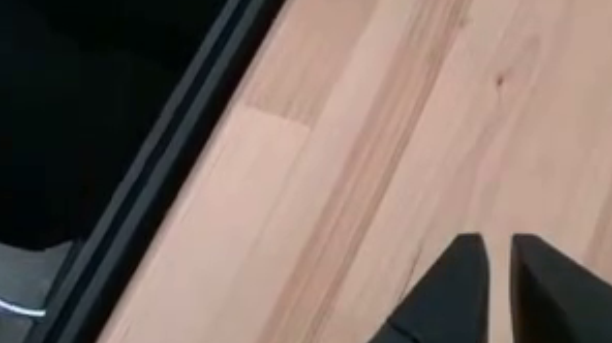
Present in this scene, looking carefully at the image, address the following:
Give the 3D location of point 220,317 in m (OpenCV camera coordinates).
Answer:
(-0.036, 0.064, 0.314)

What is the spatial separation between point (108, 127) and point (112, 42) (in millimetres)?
86

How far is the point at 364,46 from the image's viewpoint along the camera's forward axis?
341 millimetres

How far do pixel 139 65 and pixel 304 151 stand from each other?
0.39m

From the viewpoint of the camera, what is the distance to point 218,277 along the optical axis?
321 millimetres

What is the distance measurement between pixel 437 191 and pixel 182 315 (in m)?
0.13

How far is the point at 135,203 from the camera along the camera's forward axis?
34.2 cm

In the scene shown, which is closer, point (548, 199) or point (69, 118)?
point (548, 199)

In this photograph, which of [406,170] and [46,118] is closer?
[406,170]

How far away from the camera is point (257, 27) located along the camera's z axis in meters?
0.36

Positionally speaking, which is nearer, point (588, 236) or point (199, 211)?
point (588, 236)

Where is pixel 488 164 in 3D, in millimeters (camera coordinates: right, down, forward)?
(84, -3, 301)

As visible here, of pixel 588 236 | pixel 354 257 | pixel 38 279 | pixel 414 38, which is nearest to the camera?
pixel 588 236

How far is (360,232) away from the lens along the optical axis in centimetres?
30.8

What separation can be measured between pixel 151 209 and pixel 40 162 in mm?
306

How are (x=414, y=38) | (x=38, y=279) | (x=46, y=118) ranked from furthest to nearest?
(x=38, y=279) > (x=46, y=118) > (x=414, y=38)

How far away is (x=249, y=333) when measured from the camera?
1.007ft

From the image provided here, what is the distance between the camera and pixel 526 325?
0.308 ft

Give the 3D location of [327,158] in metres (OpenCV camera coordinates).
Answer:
(0.012, -0.006, 0.326)

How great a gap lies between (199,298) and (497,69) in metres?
0.17

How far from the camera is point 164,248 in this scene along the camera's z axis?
33.4 cm

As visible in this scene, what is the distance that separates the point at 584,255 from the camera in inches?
10.84

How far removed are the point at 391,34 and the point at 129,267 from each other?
169mm
